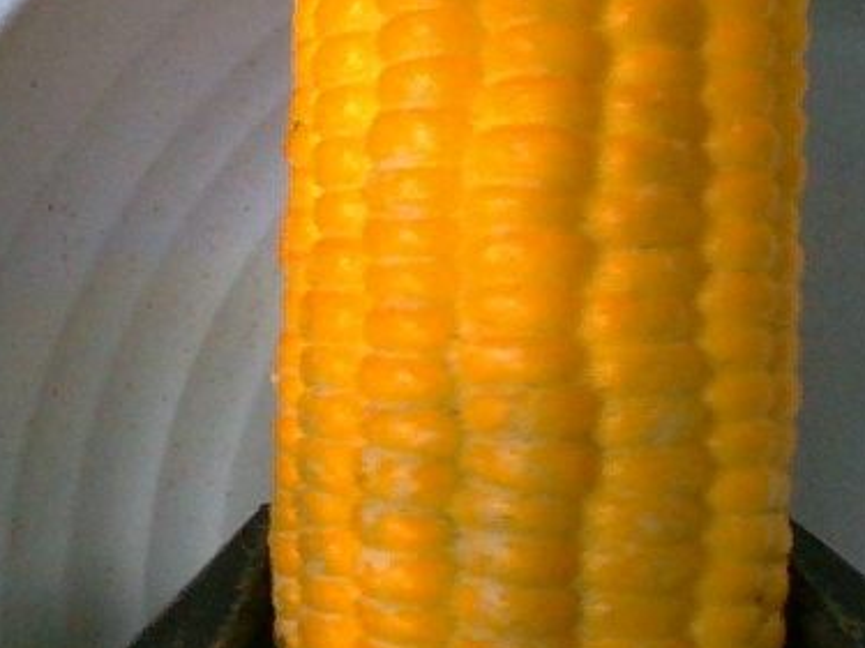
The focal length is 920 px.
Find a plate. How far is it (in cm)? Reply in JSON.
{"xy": [17, 436], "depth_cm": 10.0}
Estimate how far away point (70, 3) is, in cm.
9.3
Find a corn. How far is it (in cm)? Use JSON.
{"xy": [540, 395], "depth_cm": 6.9}
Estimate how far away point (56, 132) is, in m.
0.096
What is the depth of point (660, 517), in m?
0.070
